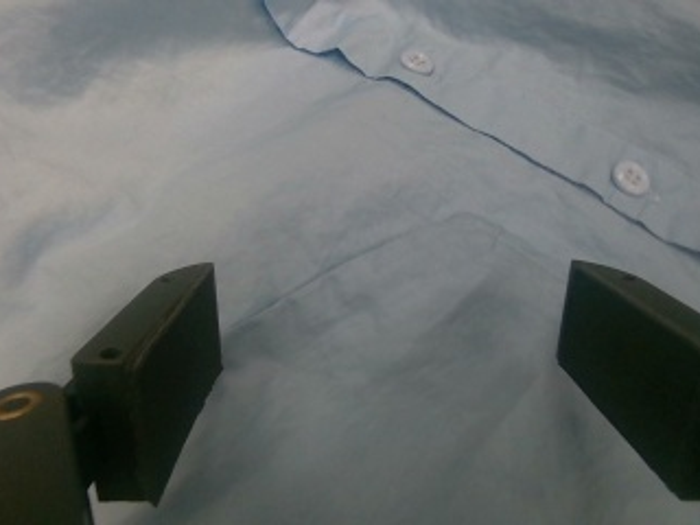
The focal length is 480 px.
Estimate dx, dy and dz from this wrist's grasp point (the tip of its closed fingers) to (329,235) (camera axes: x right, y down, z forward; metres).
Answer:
(-0.014, -0.014, 0.019)

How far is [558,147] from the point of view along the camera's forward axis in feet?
0.480

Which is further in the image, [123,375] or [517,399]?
[517,399]

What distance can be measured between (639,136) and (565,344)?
9.7 centimetres

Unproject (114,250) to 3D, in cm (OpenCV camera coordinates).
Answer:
(-5.8, -0.3, 11.5)

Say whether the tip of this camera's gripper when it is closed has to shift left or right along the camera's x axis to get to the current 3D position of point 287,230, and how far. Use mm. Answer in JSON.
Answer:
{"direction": "left", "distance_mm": 25}

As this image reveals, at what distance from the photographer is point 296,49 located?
0.166 metres

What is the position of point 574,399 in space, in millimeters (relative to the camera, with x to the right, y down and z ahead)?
(45, 28, 97)

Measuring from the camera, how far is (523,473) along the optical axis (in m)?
0.090

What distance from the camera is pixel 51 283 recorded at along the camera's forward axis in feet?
0.396

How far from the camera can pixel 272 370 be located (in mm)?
95

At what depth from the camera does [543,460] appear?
9.1 centimetres

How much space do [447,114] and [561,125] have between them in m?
0.036

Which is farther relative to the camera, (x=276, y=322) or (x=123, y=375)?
(x=276, y=322)

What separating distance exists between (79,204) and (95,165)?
0.014m

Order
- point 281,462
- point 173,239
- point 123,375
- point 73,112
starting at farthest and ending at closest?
point 73,112 > point 173,239 > point 281,462 > point 123,375

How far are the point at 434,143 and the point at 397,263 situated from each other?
55 millimetres

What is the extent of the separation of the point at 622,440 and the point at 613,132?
0.337 feet

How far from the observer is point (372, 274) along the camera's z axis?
0.111 meters

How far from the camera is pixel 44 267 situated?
0.123 meters

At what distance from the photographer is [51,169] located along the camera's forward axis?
0.137 metres

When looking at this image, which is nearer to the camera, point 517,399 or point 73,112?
point 517,399

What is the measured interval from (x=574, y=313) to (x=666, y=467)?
3.0 centimetres

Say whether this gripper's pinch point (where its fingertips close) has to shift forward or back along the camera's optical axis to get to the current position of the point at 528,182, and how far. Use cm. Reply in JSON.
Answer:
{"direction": "forward", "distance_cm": 2.5}

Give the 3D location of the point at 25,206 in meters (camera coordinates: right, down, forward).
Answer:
(-0.092, -0.016, 0.131)

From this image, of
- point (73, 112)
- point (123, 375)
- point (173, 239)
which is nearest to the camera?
point (123, 375)

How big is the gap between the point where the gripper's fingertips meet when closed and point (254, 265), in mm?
31
